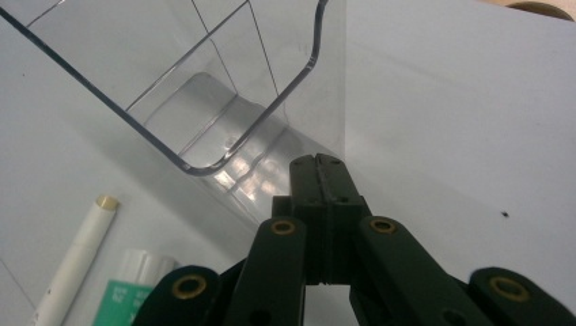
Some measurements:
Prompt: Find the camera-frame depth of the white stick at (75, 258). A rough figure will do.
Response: About 16 centimetres

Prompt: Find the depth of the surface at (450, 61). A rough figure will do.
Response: About 18 centimetres

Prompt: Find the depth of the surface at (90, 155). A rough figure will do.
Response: About 19 centimetres

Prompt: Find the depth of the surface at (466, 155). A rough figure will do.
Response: About 15 centimetres

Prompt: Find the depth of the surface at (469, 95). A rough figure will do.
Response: About 16 centimetres

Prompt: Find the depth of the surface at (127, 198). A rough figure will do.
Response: About 17 centimetres

